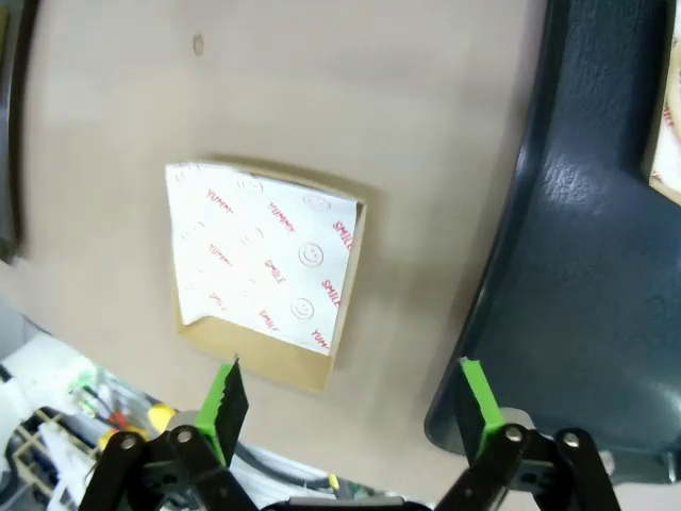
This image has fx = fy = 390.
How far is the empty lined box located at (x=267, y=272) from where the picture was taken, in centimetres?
28.1

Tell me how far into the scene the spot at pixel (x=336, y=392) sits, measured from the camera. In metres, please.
0.303

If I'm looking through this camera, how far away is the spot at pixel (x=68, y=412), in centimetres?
60.6

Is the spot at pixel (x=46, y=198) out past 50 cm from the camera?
No.

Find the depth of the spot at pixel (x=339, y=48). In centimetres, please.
21.4

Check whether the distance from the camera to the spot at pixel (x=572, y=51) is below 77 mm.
No.

